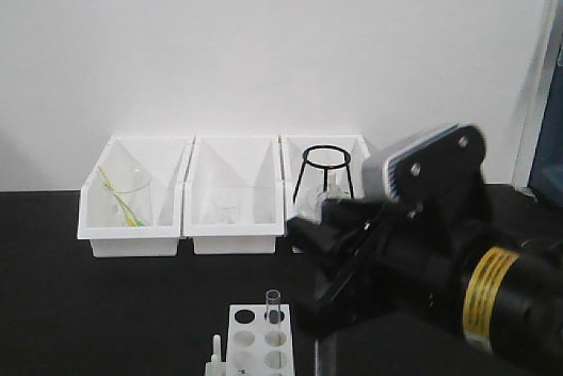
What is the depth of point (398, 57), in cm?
93.4
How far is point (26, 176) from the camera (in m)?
1.014
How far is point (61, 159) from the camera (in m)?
1.006
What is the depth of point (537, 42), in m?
0.933
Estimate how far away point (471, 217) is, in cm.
28.5
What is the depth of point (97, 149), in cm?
98.8
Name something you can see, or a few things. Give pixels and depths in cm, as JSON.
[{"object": "yellow green stirring rod", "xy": [133, 220], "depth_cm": 89.9}, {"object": "small clear glass beaker", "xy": [226, 215], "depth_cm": 92.6}]
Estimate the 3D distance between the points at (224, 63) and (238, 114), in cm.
10.1
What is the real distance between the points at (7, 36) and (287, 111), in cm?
50.4
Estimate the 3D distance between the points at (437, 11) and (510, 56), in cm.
16.5
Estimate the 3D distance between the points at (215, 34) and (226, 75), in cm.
7.5
